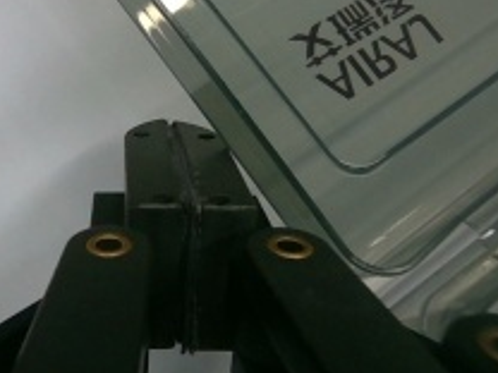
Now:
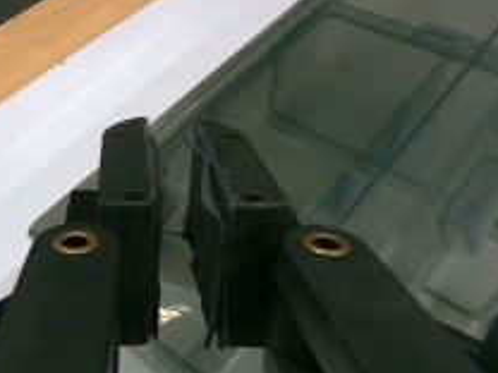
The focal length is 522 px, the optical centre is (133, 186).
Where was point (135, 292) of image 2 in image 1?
on the gripper
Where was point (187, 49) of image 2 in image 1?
out of view
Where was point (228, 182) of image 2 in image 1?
on the gripper
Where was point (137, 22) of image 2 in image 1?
out of view
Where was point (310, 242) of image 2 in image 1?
on the gripper
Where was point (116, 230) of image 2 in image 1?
on the gripper
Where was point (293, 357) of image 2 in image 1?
on the gripper
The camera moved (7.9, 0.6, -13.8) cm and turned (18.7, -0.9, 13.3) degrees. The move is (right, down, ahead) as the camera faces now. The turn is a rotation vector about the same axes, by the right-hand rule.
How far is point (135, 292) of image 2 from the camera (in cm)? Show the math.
Match in image 1: it moves with the camera, so can't triangulate
Depth by eye ≈ 8.6 cm
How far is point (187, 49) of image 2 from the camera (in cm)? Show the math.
Match in image 1: out of view, so can't triangulate
Depth by eye ≈ 32.5 cm
